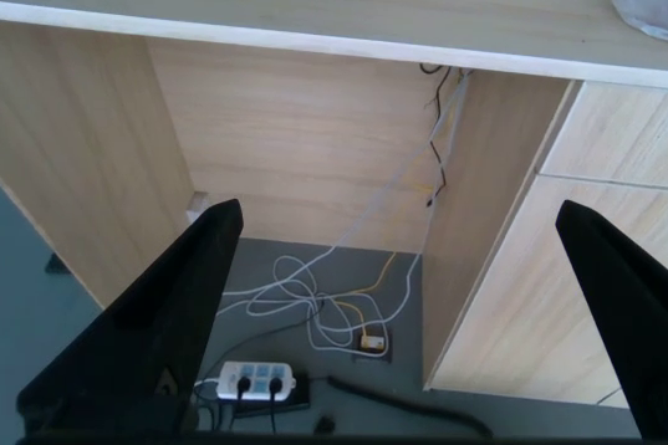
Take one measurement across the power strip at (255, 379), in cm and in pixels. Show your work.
Actual span ≈ 8.7 cm
Opposite edges: (255, 399), (256, 363)
Span in the image = √((256 − 255)² + (399 − 363)²) = 36 px
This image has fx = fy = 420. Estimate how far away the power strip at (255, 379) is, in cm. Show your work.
Depth = focal length × actual span / span in the image = 420 × 8.7 / 36 = 101.5 cm
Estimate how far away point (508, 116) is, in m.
0.630
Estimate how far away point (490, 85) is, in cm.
73.1
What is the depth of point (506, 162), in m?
0.621
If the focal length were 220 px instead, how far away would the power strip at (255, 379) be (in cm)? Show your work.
Depth = focal length × actual span / span in the image = 220 × 8.7 / 36 = 53.2 cm
